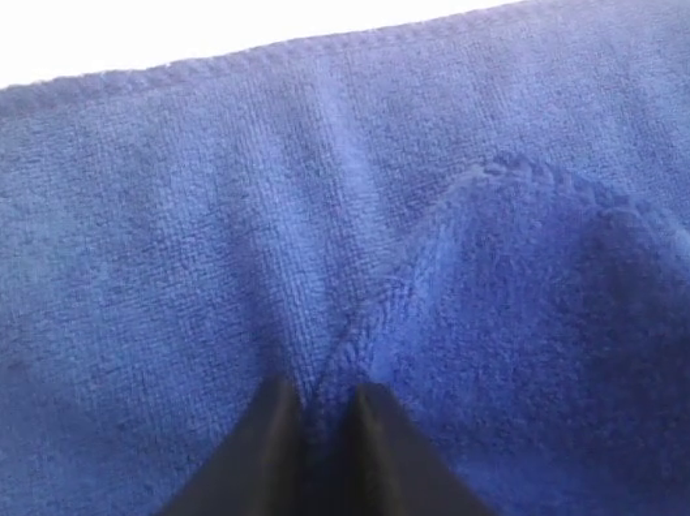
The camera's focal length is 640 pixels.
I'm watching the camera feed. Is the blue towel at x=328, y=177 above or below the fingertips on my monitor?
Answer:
above
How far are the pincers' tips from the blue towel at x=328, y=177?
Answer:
2 in
